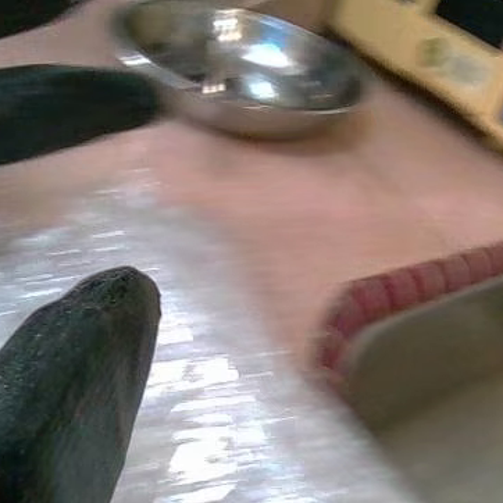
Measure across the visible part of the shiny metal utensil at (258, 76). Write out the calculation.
Real size ≈ 15.0 cm
Opposite edges: (117, 41), (360, 102)
Size in the image = √((360 - 117)² + (102 - 41)²) = 251 px
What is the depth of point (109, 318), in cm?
7.6
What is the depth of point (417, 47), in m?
0.398
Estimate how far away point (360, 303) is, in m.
0.236
